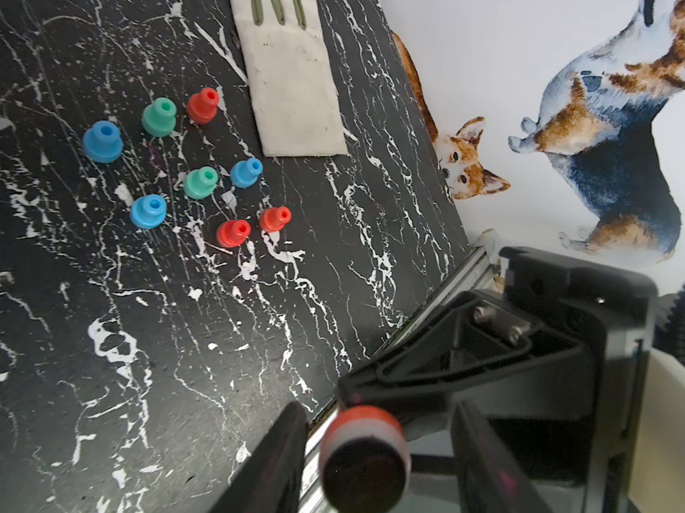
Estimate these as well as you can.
Query: Where do I need to move, side to side and up and down, to be pointing at the red cap at (202, 105)? Tell me briefly.
Result: That's 0.178 metres left and 0.042 metres up.
Query: Q: fingertip offset to the white glove at (295, 103) in gripper frame? Tell me briefly.
Result: It needs 0.113 metres left, 0.029 metres up and 0.395 metres forward.
Query: What is the forward (approach-axis) distance from the jaw tips to the red cap at (202, 105)? Tell me briefly.
Result: About 0.285 metres, forward only.
